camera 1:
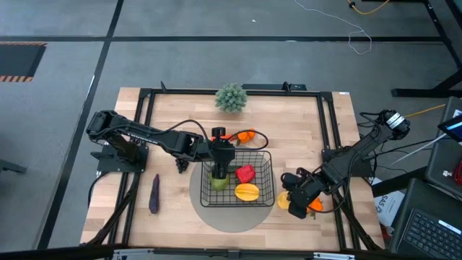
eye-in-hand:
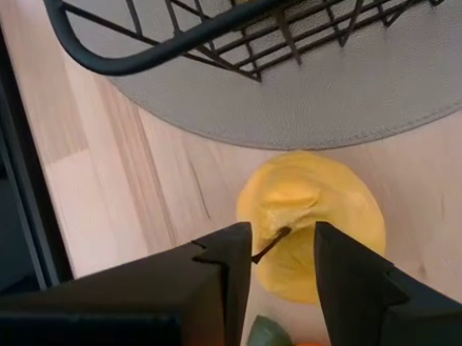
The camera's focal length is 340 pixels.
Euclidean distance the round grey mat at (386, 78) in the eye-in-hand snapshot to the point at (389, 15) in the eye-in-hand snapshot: 3.5 cm
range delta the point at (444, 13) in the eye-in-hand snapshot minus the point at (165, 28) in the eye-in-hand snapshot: -4.7 cm
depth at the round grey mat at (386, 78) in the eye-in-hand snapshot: 18.3 cm
